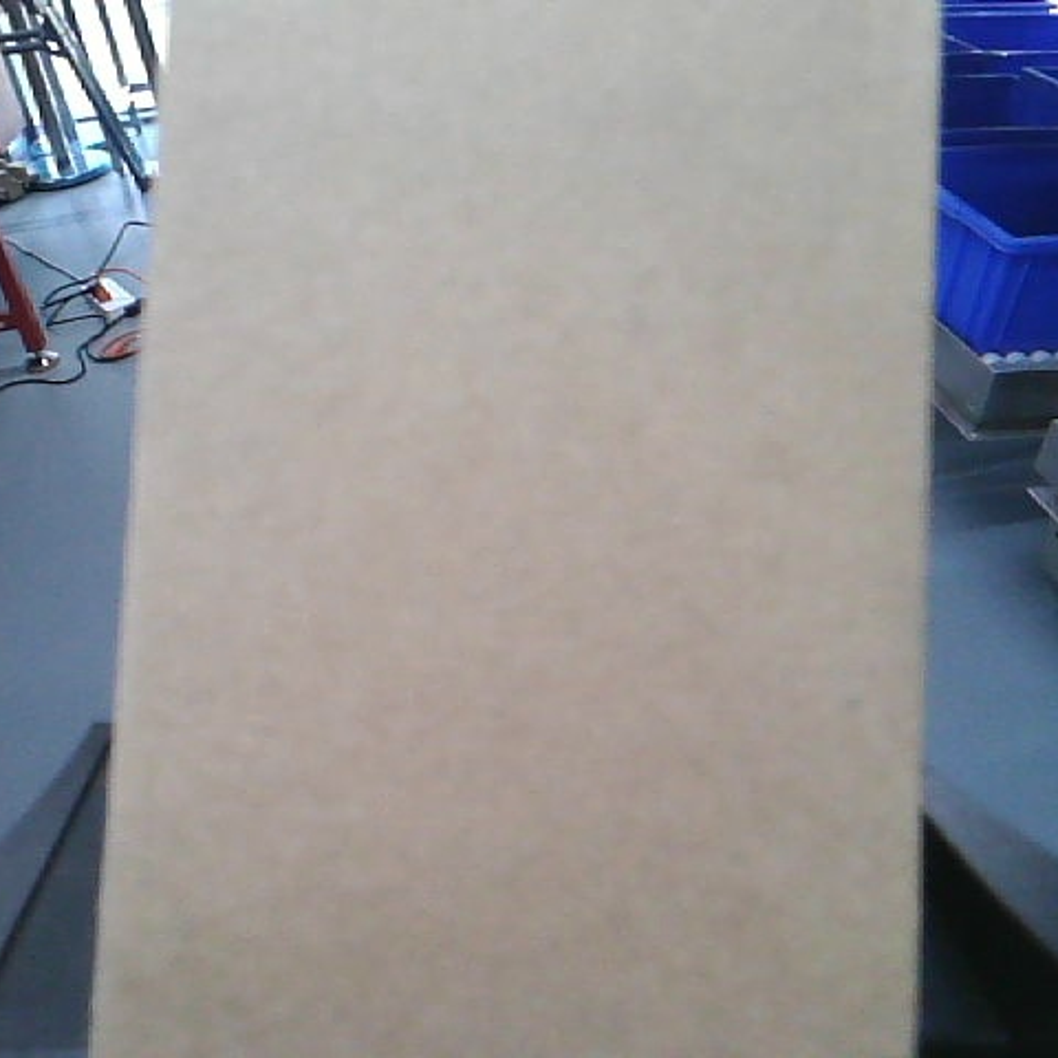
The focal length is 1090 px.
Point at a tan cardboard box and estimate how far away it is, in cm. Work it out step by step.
Location: (525, 552)
Edges: (129, 520), (927, 538)
Span in pixels = √((927 - 129)² + (538 - 520)²) = 798 px
Actual span ≈ 5.2 cm
Depth = focal length × actual span / span in pixels = 1090 × 5.2 / 798 = 7.1 cm
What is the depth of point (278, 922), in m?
0.07
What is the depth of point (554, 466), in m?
0.07
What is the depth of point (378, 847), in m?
0.07
